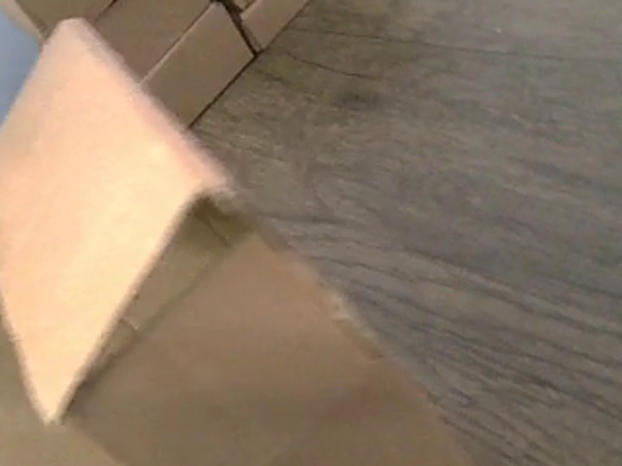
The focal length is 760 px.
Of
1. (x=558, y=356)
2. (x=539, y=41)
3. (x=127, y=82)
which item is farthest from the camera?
(x=539, y=41)

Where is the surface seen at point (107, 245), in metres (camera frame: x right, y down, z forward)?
(-0.034, 0.002, 0.126)

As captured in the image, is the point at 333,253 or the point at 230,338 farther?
the point at 333,253

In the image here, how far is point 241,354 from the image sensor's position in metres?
0.133

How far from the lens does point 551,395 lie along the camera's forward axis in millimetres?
318

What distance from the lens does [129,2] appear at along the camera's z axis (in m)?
0.492

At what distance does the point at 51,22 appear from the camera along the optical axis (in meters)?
0.465

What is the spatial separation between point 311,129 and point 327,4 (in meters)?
0.126

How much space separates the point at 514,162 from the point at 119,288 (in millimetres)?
315

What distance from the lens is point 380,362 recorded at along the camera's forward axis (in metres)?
0.147

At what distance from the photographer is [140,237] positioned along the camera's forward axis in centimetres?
11.9

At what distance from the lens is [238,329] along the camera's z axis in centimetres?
13.1

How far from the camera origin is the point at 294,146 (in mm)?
487

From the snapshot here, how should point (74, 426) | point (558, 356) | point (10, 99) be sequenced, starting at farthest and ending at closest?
point (10, 99)
point (558, 356)
point (74, 426)

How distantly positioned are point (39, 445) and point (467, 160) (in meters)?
0.268

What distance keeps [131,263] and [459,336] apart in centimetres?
25.8

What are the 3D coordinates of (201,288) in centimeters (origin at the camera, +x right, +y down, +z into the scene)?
(-1.9, 0.9, 12.6)

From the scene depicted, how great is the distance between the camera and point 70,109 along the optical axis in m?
0.155

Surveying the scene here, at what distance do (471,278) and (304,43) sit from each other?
0.827ft

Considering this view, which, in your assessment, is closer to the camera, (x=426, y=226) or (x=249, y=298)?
(x=249, y=298)

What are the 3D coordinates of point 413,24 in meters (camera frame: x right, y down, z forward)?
(0.065, -0.134, 0.504)

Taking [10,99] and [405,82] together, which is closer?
[405,82]

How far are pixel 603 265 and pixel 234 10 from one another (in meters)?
0.327
